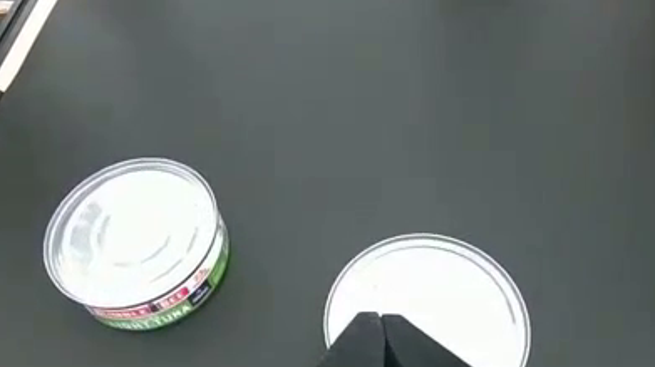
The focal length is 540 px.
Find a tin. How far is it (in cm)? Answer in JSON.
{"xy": [136, 248], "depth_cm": 26.0}
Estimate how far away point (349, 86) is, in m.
0.350
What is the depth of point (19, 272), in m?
0.296
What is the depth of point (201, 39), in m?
0.384
